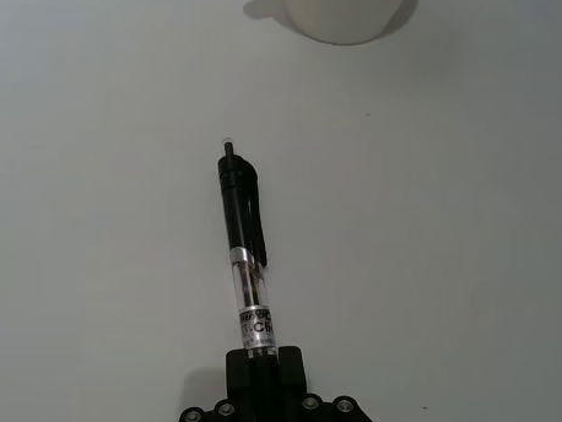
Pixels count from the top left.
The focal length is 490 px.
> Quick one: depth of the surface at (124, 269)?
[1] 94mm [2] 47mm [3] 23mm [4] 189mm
4
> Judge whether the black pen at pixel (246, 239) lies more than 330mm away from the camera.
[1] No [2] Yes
1
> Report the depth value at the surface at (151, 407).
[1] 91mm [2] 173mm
2
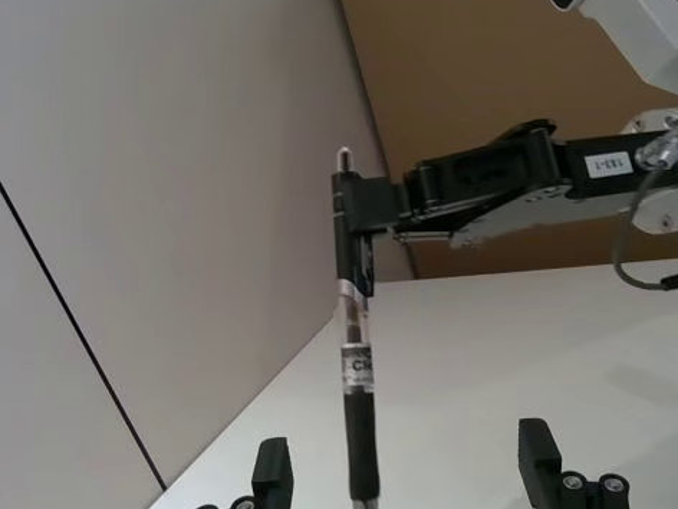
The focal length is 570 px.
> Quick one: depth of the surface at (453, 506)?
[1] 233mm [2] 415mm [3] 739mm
2
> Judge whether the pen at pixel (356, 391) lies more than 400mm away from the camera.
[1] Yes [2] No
2
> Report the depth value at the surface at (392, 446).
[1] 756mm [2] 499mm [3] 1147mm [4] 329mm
2
